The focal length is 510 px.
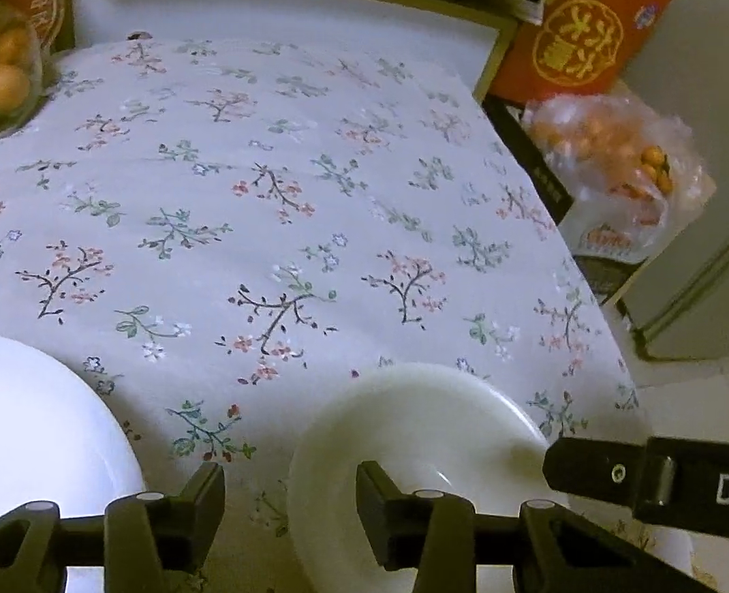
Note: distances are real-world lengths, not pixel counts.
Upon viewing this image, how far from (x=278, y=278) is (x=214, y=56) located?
10.69 inches

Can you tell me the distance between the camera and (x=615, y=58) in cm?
68.6

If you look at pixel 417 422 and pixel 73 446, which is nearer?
pixel 73 446

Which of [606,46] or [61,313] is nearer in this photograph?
[61,313]

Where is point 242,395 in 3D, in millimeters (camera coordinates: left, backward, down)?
(58, -232, 47)

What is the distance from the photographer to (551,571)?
0.220 ft

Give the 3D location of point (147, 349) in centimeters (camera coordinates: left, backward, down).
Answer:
(10.6, -23.1, 2.5)

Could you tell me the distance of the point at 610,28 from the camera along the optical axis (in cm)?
63.3

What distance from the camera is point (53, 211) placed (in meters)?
0.26

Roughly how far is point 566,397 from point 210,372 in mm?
212

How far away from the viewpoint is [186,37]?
0.45 metres

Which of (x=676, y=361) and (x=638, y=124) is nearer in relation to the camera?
(x=638, y=124)

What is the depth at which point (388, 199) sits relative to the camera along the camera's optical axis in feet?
1.17

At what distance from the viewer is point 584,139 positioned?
0.66 metres

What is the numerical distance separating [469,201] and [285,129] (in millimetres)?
153

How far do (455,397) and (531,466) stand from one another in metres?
0.04

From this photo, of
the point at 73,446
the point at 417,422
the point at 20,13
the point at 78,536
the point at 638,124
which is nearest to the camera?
the point at 78,536

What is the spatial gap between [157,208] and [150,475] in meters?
0.17

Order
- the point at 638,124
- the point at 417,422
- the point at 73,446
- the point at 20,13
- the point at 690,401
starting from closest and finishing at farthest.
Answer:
the point at 73,446, the point at 417,422, the point at 20,13, the point at 638,124, the point at 690,401

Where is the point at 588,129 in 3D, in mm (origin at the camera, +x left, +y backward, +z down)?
(-334, -668, -250)

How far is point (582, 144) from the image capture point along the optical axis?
648 millimetres

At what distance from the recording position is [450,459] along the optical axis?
0.20 m
